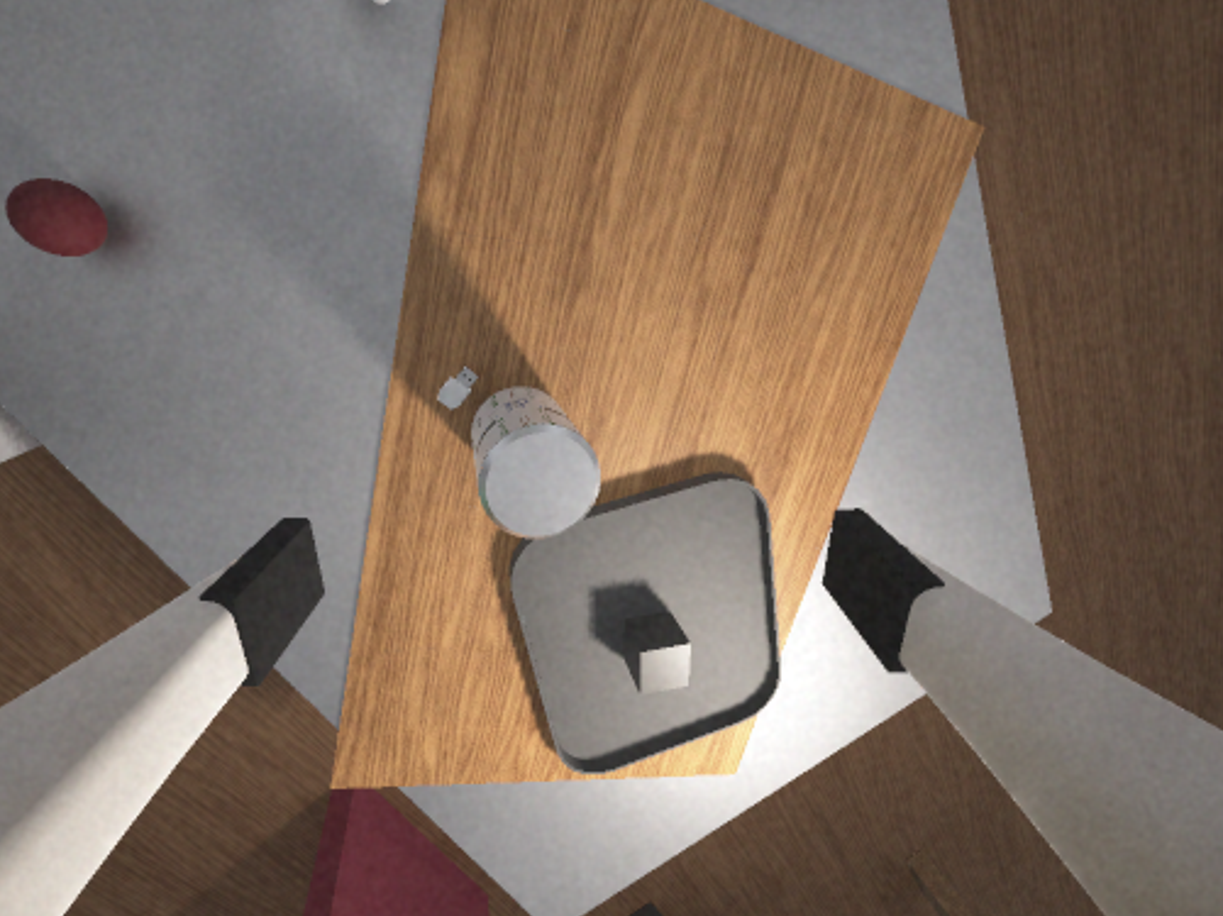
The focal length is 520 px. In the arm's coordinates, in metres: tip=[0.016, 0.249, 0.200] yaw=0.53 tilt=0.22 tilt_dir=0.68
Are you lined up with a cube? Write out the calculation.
Cube: at (657, 653)
Spot straight below the gripper: (485, 349)
Error right in the picture ≈ 0.125 m
Error up in the picture ≈ -0.259 m
Picture right, in the arm's axes = (cos(yaw), sin(yaw)) = (cos(0.53), sin(0.53)) = (0.863, 0.506)
Picture up, in the arm's axes = (-sin(yaw), cos(yaw)) = (-0.506, 0.863)
Move = error right * picture right + error up * picture up = 0.125 * (0.863, 0.506) + (-0.259) * (-0.506, 0.863) = (0.239, -0.160) m
Target = tip + move = (0.016, 0.249) + (0.239, -0.160) = (0.255, 0.089) m
Length of the move = sqrt(0.239^2 + (-0.160)^2) = 0.288 m
Lined up (within 0.02 m)? 0.288 >= 0.02, so no
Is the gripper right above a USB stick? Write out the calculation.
USB stick: at (457, 389)
Spot straight below the gripper: (485, 349)
Error right in the picture ≈ -0.023 m
Error up in the picture ≈ -0.027 m
Picture right, in the arm's axes = (cos(yaw), sin(yaw)) = (cos(0.53), sin(0.53)) = (0.863, 0.506)
Picture up, in the arm's axes = (-sin(yaw), cos(yaw)) = (-0.506, 0.863)
Move = error right * picture right + error up * picture up = -0.023 * (0.863, 0.506) + (-0.027) * (-0.506, 0.863) = (-0.006, -0.035) m
Target = tip + move = (0.016, 0.249) + (-0.006, -0.035) = (0.010, 0.214) m
Length of the move = sqrt((-0.006)^2 + (-0.035)^2) = 0.036 m
Lined up (within 0.02 m)? 0.036 >= 0.02, so no
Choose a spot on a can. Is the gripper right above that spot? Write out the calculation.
Can: at (533, 465)
Spot straight below the gripper: (485, 349)
Error right in the picture ≈ 0.017 m
Error up in the picture ≈ -0.053 m
Picture right, in the arm's axes = (cos(yaw), sin(yaw)) = (cos(0.53), sin(0.53)) = (0.863, 0.506)
Picture up, in the arm's axes = (-sin(yaw), cos(yaw)) = (-0.506, 0.863)
Move = error right * picture right + error up * picture up = 0.017 * (0.863, 0.506) + (-0.053) * (-0.506, 0.863) = (0.041, -0.037) m
Target = tip + move = (0.016, 0.249) + (0.041, -0.037) = (0.057, 0.212) m
Length of the move = sqrt(0.041^2 + (-0.037)^2) = 0.055 m
Lined up (within 0.02 m)? 0.055 >= 0.02, so no
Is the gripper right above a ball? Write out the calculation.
Ball: at (57, 218)
Spot straight below the gripper: (485, 349)
Error right in the picture ≈ -0.223 m
Error up in the picture ≈ 0.084 m
Picture right, in the arm's axes = (cos(yaw), sin(yaw)) = (cos(0.53), sin(0.53)) = (0.863, 0.506)
Picture up, in the arm's axes = (-sin(yaw), cos(yaw)) = (-0.506, 0.863)
Move = error right * picture right + error up * picture up = -0.223 * (0.863, 0.506) + 0.084 * (-0.506, 0.863) = (-0.235, -0.040) m
Target = tip + move = (0.016, 0.249) + (-0.235, -0.040) = (-0.219, 0.209) m
Length of the move = sqrt((-0.235)^2 + (-0.040)^2) = 0.238 m
Lined up (within 0.02 m)? 0.238 >= 0.02, so no
